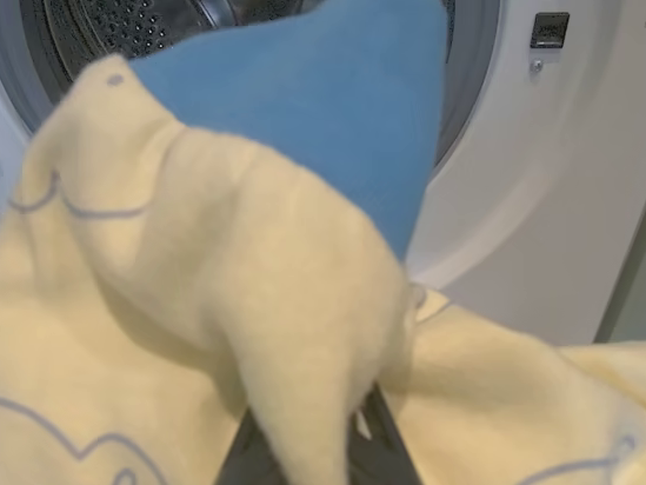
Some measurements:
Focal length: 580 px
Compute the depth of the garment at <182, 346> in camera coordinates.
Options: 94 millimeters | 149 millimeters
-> 94 millimeters
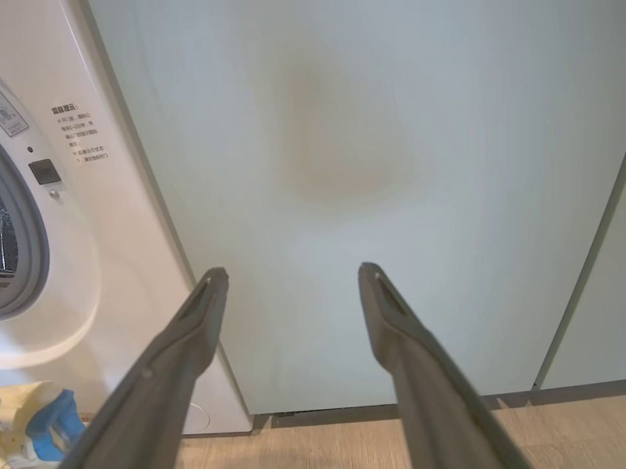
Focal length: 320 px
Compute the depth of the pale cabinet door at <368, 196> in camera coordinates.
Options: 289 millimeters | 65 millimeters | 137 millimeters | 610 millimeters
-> 289 millimeters
